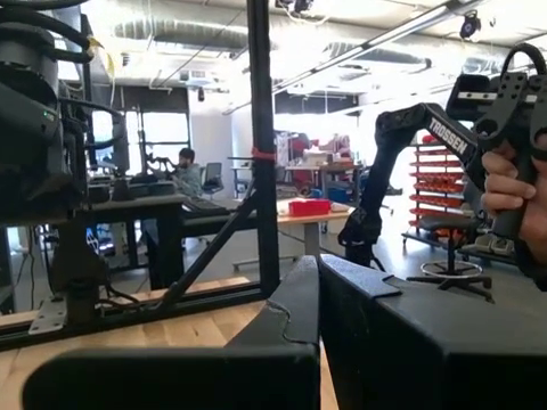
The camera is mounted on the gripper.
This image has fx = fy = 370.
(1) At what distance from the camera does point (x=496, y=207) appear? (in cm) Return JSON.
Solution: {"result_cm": 39.6}
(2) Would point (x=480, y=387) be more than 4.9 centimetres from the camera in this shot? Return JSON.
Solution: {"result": false}
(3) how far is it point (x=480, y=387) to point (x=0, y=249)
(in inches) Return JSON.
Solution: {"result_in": 111.3}
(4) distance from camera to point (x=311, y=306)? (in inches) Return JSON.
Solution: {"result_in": 2.8}
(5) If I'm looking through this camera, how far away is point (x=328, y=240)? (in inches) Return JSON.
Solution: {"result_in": 170.3}
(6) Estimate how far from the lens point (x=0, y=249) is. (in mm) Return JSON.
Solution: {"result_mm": 2298}
